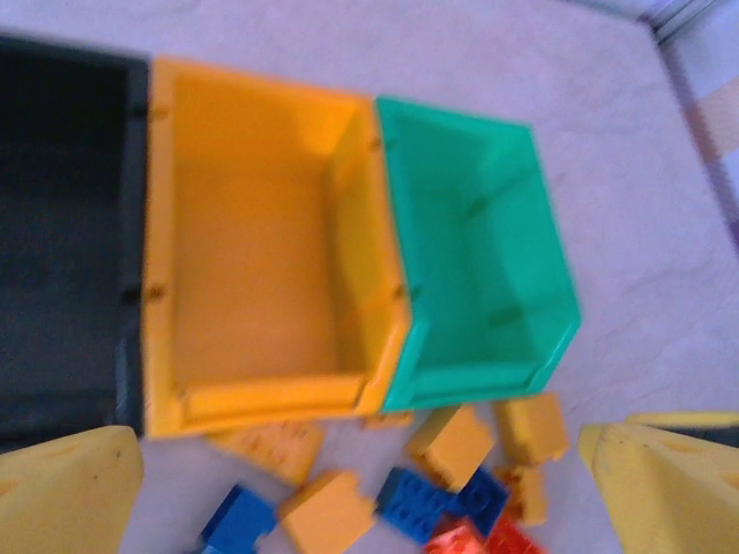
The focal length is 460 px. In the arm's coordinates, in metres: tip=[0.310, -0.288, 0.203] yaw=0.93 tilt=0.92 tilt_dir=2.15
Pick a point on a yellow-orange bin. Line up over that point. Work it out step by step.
Yellow-orange bin: at (254, 267)
Where the gripper would land: (228, 458)
Error right in the image: about 0.004 m
Error up in the image: about 0.113 m
Image right, in the arm's axes = (cos(yaw), sin(yaw)) = (cos(0.93), sin(0.93)) = (0.598, 0.802)
Image up, in the arm's axes = (-sin(yaw), cos(yaw)) = (-0.802, 0.598)
Move = error right * image right + error up * image up = 0.004 * (0.598, 0.802) + 0.113 * (-0.802, 0.598) = (-0.088, 0.071) m
Target = tip + move = (0.310, -0.288) + (-0.088, 0.071) = (0.222, -0.217) m
Distance to move = sqrt((-0.088)^2 + 0.071^2) = 0.113 m
Lined up to begin with (within 0.02 m)? 0.113 >= 0.02, so no
